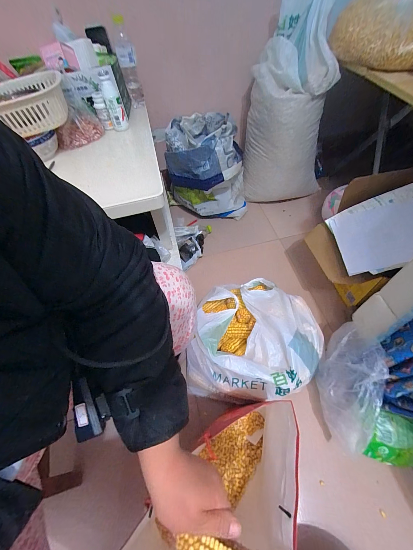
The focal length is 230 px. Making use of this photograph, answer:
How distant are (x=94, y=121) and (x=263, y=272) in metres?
0.814

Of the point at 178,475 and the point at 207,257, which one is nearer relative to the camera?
the point at 178,475

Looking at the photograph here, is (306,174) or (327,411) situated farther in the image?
(306,174)

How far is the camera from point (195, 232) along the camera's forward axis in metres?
1.014

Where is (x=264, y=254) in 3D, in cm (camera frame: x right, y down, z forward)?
(25.2, -8.9, 100.2)

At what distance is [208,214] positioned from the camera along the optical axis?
1.079m

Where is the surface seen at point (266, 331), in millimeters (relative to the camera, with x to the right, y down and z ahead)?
(163, 154, 623)

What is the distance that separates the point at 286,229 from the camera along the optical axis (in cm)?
107.0

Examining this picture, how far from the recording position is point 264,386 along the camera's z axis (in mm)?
575

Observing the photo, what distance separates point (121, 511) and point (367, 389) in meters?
0.654

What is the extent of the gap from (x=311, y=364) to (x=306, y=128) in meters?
0.794

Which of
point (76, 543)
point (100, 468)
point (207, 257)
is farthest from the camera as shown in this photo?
point (207, 257)

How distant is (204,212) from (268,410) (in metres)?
0.814

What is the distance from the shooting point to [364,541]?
0.523m

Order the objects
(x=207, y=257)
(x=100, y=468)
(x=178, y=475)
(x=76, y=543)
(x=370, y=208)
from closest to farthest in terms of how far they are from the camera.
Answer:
1. (x=178, y=475)
2. (x=76, y=543)
3. (x=100, y=468)
4. (x=370, y=208)
5. (x=207, y=257)

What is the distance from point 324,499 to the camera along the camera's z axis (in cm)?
56.7

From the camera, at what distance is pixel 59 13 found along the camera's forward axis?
76.8cm

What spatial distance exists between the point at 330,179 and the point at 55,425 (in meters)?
1.428

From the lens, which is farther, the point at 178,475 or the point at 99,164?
the point at 99,164

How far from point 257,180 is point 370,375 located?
82.5cm

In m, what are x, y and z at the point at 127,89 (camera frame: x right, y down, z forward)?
(-0.298, -0.697, 0.861)

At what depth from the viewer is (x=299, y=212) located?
110.5cm

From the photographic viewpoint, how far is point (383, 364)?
50.2 cm
